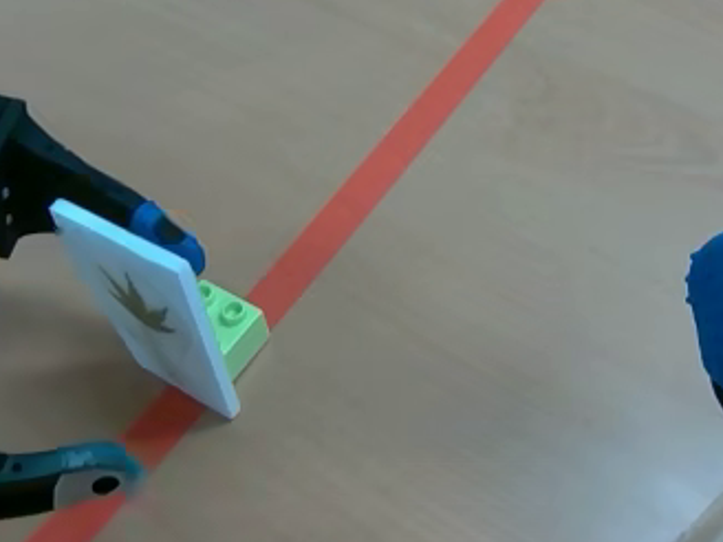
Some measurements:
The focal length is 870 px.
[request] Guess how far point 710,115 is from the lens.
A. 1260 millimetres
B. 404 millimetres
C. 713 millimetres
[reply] B. 404 millimetres
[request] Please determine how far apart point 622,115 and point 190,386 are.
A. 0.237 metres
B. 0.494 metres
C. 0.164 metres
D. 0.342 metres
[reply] A. 0.237 metres
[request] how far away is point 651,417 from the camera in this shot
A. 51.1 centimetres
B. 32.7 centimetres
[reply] B. 32.7 centimetres
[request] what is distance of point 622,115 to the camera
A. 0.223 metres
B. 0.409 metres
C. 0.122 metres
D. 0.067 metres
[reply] B. 0.409 metres
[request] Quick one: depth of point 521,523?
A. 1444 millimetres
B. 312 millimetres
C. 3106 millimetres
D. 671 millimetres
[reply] B. 312 millimetres
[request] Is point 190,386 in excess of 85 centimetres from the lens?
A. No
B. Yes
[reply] A. No
